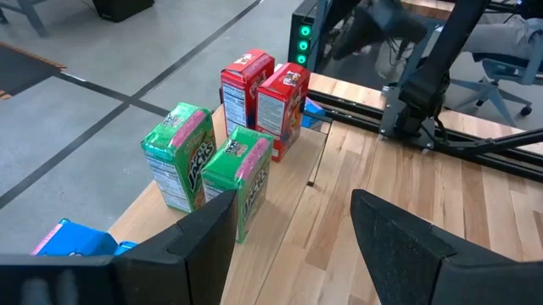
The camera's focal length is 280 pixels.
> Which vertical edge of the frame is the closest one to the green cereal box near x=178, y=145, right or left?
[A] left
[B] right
A
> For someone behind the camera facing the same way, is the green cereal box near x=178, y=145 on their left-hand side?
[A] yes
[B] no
A
